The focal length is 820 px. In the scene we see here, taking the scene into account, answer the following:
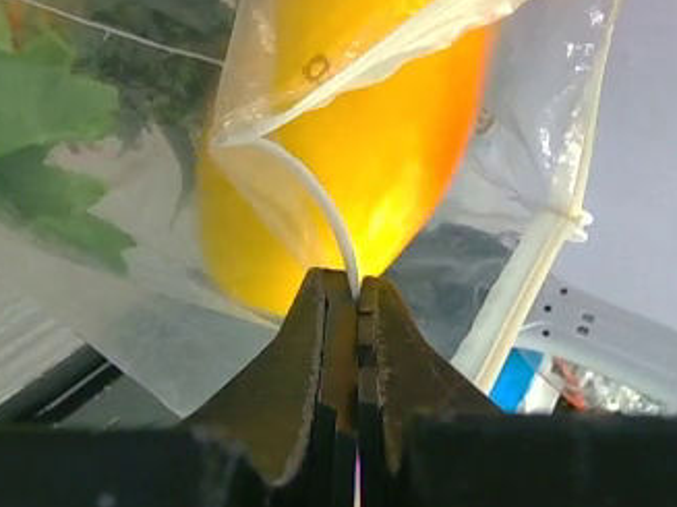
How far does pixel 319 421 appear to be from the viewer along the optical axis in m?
0.079

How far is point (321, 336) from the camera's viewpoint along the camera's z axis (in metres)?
0.105

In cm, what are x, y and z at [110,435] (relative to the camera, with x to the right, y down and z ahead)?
(-0.9, 0.7, 3.5)

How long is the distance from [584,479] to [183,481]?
1.6cm

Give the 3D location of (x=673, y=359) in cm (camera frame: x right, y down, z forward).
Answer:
(23.7, 7.4, 57.3)

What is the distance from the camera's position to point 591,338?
58.9 cm

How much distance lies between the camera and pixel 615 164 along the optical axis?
0.879 metres

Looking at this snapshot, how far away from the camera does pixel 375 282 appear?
0.425 ft

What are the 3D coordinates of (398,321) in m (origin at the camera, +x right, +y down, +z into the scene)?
(0.008, 0.009, 0.111)

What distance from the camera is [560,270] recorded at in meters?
0.984

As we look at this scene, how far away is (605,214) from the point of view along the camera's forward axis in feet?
3.001

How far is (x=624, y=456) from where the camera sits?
34 mm

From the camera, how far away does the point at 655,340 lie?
582mm
